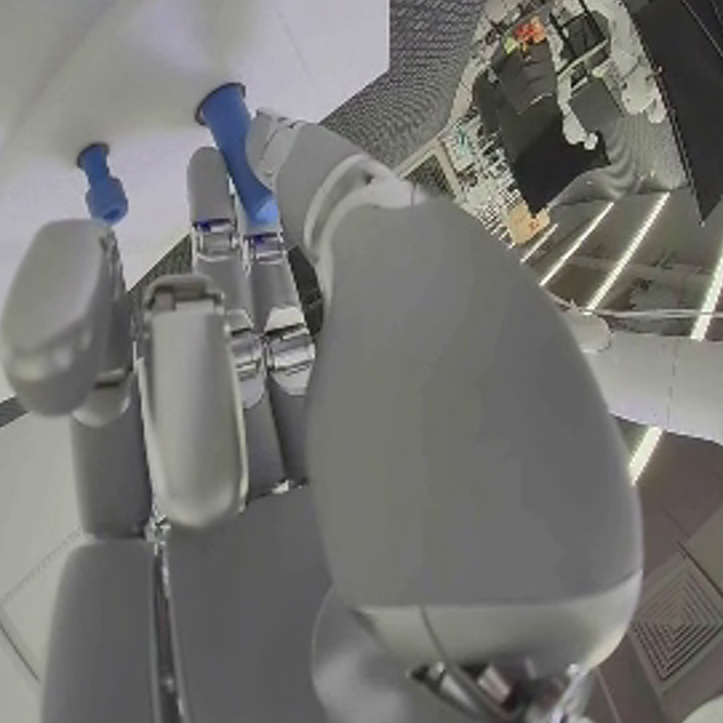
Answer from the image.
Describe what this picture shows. A grey robotic hand reaches toward a pale surface with two blue pieces on it, with a cluttered room and strip lights in the background.
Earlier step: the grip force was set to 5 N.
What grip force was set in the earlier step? The grip force was set to 5 N.
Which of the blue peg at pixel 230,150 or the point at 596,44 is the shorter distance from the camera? The blue peg at pixel 230,150 is nearer the lens.
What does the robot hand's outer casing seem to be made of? Grey plastic
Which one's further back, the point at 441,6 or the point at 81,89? The point at 441,6 sits farther back.
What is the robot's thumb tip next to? The larger-looking blue piece
